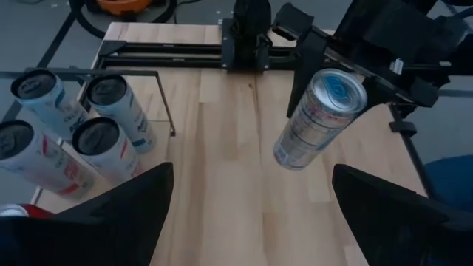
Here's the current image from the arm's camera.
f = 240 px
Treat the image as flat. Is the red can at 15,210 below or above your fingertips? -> below
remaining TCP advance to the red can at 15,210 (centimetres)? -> around 12.5 cm
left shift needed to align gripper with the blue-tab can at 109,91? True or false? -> true
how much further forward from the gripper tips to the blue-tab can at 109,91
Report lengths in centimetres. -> around 22.6 cm
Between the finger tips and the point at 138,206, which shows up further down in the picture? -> the point at 138,206
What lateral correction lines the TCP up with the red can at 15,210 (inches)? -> left 10.3 in
